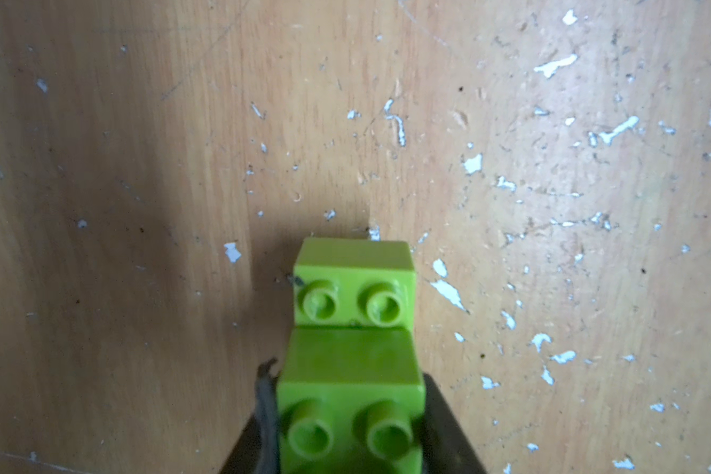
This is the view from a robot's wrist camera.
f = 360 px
Input: Is the lime green studded plastic brick near (355,278) at a distance of less than 0.6 inches from the tips of the gripper fingers? True or false?
Output: False.
